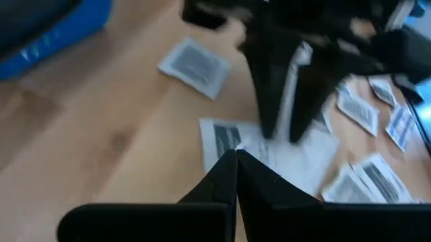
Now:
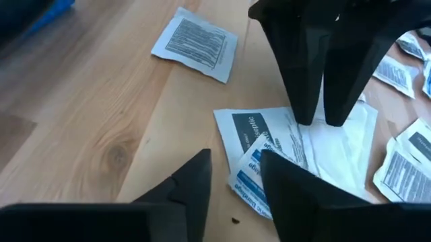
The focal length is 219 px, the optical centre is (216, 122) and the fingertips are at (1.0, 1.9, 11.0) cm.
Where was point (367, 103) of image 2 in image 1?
[333, 134]
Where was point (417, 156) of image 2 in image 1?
[365, 182]
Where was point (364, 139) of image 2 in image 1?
[322, 161]
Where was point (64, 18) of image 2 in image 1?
[96, 33]
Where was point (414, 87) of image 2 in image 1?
[379, 127]
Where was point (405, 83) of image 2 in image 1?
[370, 123]
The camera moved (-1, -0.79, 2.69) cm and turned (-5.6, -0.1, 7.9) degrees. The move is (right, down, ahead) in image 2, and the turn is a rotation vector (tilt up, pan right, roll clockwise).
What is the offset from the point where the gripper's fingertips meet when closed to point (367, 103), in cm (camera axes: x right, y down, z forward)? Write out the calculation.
Match in image 1: (333, 134)
Lens distortion: small
Without the rotation = (333, 134) rotated by (5.6, 0.1, -7.9) degrees = (333, 96)
Disparity in x = 333 − 367 = -34 px
Pixels from centre = 333 − 216 = 117 px
Depth = (focal length × move right − pixels from centre × move ahead) ÷ disparity = (219 × (-1) − 117 × 2.69) ÷ (-34) = (-219 − 314.73) ÷ (-34) = -533.73 ÷ (-34) = 15.7 cm
Right of the camera = (x − centre x) × depth ÷ focal length = (367 − 216) × 15.7 ÷ 219 = 10.8 cm
Down from the camera = (y − centre y) × depth ÷ focal length = (103 − 122) × 15.7 ÷ 219 = -1.4 cm
Offset = (right, down, depth) − fingertips = (10.8, -1.4, 15.7) − (1.0, 1.9, 11.0) = (9.8, -3.3, 4.7) cm
Between the fingers? no
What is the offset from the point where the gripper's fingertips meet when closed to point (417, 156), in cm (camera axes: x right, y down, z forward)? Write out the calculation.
Match in image 1: (365, 182)
Lens distortion: small
Without the rotation = (365, 182) rotated by (5.6, 0.1, -7.9) degrees = (368, 139)
Disparity in x = 368 − 417 = -49 px
Pixels from centre = 368 − 216 = 152 px
Depth = (focal length × move right − pixels from centre × move ahead) ÷ disparity = (219 × (-1) − 152 × 2.69) ÷ (-49) = (-219 − 408.88) ÷ (-49) = -627.88 ÷ (-49) = 12.8 cm
Right of the camera ≈ 11.9 cm
Down from the camera ≈ 2.0 cm
Offset = (right, down, depth) − fingertips = (11.9, 2.0, 12.8) − (1.0, 1.9, 11.0) = (10.9, 0.1, 1.8) cm
Between the fingers? no
